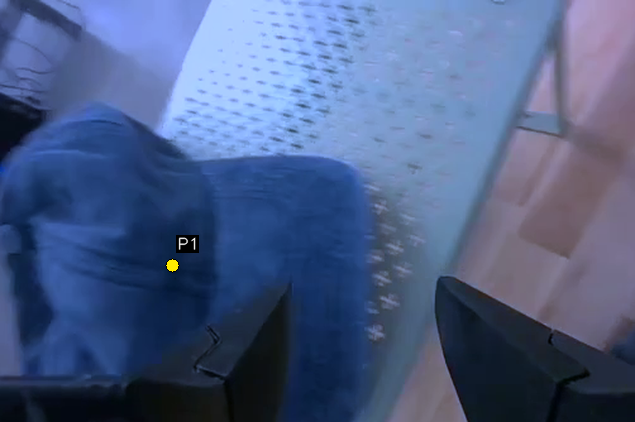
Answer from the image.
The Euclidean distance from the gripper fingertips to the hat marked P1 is 11.8 centimeters.
